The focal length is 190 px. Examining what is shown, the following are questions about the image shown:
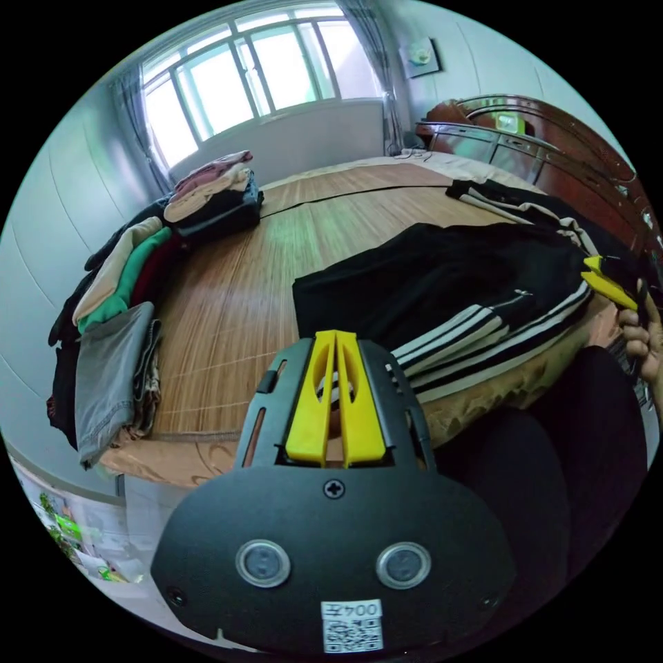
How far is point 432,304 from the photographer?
20.3 cm

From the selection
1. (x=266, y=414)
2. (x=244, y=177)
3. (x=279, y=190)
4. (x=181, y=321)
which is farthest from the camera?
(x=279, y=190)

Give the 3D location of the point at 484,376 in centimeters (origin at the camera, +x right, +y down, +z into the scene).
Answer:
(14.9, 3.8, 15.8)

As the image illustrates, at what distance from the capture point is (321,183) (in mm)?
733

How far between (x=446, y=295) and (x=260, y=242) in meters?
0.460

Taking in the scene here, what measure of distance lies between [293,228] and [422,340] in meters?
0.448

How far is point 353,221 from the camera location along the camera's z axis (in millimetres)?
417

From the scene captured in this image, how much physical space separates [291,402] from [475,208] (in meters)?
0.666

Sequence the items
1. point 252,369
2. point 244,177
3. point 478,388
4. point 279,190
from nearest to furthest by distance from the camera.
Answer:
point 478,388 < point 252,369 < point 244,177 < point 279,190

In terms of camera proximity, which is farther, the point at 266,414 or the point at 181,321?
the point at 181,321

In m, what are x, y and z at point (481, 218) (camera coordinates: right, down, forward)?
(0.379, -0.308, 0.360)

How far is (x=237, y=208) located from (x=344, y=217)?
0.342 m

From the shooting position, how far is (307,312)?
246 millimetres

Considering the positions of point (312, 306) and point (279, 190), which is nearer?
point (312, 306)

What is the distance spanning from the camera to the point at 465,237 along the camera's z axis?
26.9 centimetres

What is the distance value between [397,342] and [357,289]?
3.78 inches

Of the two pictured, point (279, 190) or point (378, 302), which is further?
point (279, 190)

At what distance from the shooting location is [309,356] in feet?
0.325

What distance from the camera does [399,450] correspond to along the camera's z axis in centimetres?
6.0

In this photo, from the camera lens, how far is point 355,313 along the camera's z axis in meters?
0.230

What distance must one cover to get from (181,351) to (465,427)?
1.433ft

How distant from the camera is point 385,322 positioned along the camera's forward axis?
0.680ft

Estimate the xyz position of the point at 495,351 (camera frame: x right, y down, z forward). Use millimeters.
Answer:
(165, 14, 160)
